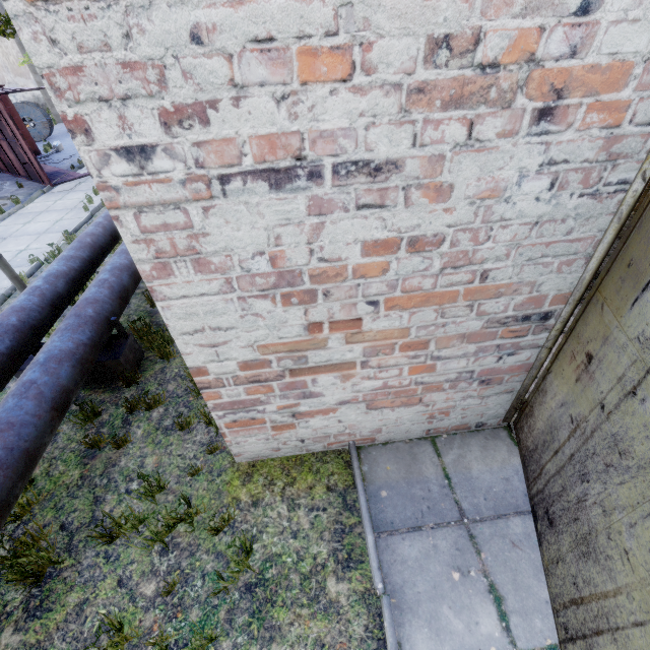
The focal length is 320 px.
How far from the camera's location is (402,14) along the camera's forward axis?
4.99 ft

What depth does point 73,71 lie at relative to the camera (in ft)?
4.99

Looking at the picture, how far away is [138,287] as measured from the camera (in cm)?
721

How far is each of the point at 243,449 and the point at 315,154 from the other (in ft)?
10.9

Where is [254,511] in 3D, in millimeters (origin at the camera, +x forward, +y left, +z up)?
(3637, 790, -2085)

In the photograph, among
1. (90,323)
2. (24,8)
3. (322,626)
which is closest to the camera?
(24,8)

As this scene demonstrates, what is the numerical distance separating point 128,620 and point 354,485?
2.45 metres

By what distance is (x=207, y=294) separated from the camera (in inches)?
94.7

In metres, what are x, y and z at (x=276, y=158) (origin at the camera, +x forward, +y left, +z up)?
(1.86, 0.28, 0.95)

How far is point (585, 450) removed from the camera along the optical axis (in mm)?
2592

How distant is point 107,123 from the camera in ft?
5.47

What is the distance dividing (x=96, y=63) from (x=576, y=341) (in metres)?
3.84

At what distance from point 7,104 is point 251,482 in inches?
883

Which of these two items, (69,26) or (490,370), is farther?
(490,370)

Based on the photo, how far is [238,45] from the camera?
1.53 m

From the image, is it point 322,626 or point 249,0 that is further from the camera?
point 322,626

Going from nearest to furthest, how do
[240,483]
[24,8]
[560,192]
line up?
1. [24,8]
2. [560,192]
3. [240,483]

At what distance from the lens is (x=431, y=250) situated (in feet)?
7.80

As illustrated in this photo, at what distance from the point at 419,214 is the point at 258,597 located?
3.66 meters

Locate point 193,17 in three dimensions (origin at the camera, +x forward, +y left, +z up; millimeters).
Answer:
(1451, 587, 1372)

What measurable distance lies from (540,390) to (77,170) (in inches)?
757

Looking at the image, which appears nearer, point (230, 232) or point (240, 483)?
point (230, 232)

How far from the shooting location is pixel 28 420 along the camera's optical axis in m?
3.29
